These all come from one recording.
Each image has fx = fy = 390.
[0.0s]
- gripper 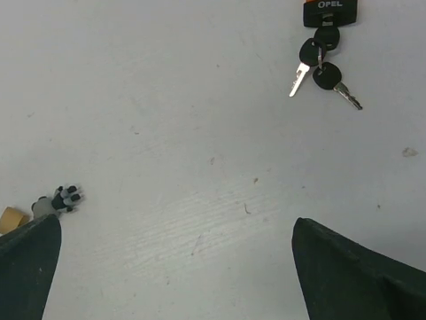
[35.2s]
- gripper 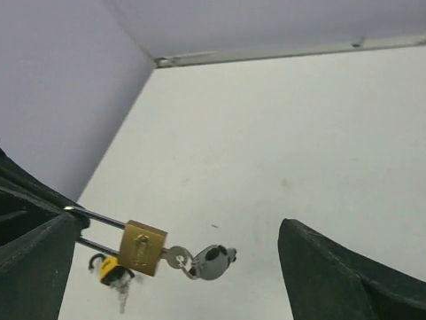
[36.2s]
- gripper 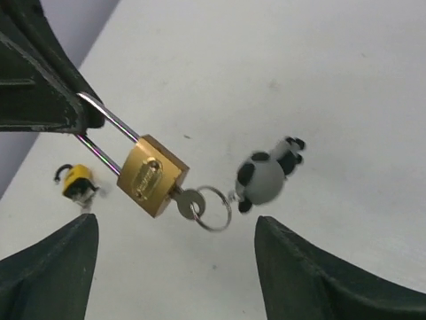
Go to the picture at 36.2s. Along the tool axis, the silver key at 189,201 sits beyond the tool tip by 2 cm.
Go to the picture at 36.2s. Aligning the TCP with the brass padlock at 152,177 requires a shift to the left.
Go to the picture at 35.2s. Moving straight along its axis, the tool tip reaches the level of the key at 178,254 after 3 cm.
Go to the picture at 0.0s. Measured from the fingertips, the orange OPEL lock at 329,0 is 29 cm away.
